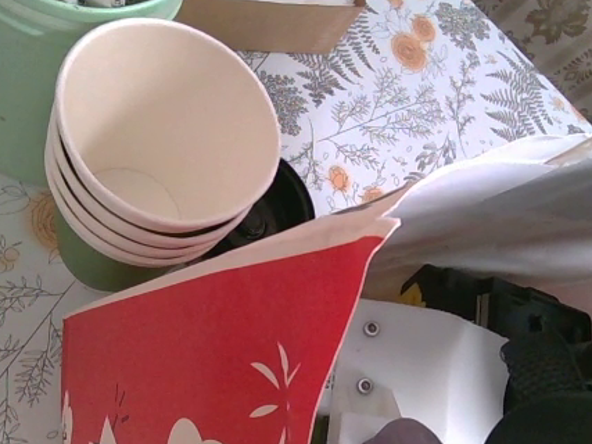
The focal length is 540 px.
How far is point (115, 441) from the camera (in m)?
0.183
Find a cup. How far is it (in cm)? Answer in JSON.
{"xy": [167, 121], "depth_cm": 26.4}
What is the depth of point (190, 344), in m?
0.129
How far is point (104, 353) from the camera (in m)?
0.193
